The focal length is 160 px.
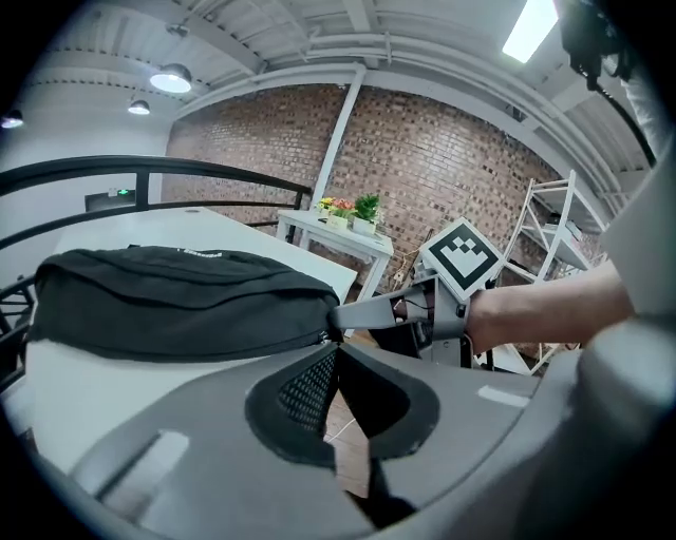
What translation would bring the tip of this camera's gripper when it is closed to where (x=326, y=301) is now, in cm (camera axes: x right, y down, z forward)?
(-2.3, -1.0, 8.4)

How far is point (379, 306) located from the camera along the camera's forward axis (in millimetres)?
158

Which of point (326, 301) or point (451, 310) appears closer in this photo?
point (451, 310)

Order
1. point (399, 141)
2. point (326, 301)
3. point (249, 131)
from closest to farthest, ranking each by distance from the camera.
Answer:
1. point (326, 301)
2. point (399, 141)
3. point (249, 131)

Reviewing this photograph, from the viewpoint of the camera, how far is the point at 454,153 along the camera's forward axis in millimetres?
1184

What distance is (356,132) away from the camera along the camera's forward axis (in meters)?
1.42

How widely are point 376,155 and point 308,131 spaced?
886 mm

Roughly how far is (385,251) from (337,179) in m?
1.18

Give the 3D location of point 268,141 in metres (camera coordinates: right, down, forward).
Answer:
(-0.945, -1.688, 1.732)

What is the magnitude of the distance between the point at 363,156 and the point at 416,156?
543mm

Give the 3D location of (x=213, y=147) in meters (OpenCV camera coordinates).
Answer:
(-2.261, -2.165, 2.034)

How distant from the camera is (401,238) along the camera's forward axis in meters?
1.61

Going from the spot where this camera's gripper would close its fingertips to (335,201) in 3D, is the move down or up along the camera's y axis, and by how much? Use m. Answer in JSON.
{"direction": "up", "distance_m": 0.443}

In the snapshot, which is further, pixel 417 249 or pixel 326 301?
pixel 417 249

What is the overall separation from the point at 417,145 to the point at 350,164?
733 millimetres

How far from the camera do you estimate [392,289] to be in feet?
5.88

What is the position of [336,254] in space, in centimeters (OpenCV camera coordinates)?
(-2.8, -13.6, 186.8)

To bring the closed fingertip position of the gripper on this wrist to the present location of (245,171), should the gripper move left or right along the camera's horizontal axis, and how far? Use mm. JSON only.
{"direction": "left", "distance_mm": 629}

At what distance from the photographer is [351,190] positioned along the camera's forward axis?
1628mm

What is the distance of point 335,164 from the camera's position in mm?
1591

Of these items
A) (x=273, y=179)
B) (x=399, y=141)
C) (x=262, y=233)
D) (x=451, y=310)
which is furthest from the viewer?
(x=399, y=141)

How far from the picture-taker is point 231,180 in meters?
2.09

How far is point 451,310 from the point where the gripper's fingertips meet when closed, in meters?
0.10

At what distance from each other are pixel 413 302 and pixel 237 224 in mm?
629

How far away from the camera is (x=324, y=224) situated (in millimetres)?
1000

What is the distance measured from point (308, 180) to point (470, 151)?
1.79m

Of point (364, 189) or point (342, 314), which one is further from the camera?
point (364, 189)
